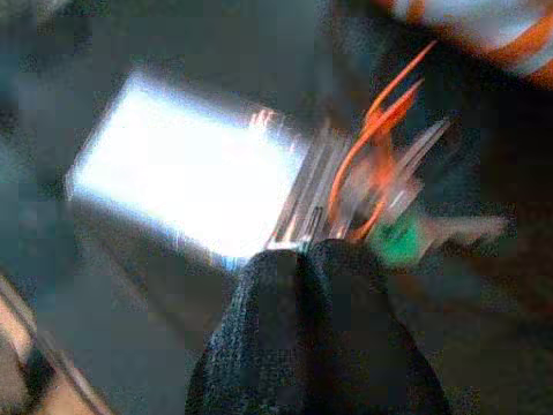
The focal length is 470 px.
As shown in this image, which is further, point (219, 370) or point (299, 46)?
point (299, 46)

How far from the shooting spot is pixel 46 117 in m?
0.20

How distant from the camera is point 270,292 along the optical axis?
74mm

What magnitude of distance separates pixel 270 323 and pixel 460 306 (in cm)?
12.2

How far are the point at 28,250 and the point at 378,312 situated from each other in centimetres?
16.7

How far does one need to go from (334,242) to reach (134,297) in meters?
0.11

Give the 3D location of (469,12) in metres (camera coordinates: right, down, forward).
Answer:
(0.070, -0.071, 0.173)

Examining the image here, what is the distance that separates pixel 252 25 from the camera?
8.56 inches

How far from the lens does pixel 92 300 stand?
181 mm

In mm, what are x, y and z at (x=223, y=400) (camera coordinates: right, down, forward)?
(-7, 25, 60)

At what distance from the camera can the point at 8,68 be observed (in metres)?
0.22

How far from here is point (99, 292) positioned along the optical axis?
0.18 meters

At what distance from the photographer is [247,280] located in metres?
0.08

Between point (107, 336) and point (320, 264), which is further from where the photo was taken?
point (107, 336)

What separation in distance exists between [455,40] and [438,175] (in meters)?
0.06

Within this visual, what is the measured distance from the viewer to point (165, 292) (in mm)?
175

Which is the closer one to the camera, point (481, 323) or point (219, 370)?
point (219, 370)
